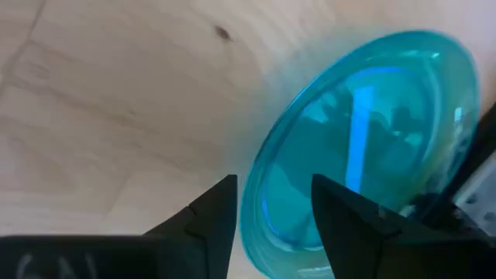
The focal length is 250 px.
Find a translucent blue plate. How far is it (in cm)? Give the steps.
Pixel: (374, 128)
Opposite edges: (242, 239), (472, 61)
Size in pixels = √((472 − 242)² + (239 − 61)²) = 291 px
True size ≈ 17.0 cm
Depth = focal length × true size ÷ size in pixels = 250 × 17.0 ÷ 291 = 14.6 cm
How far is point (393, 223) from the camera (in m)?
0.064
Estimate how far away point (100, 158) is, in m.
0.093
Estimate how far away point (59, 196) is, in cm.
9.3
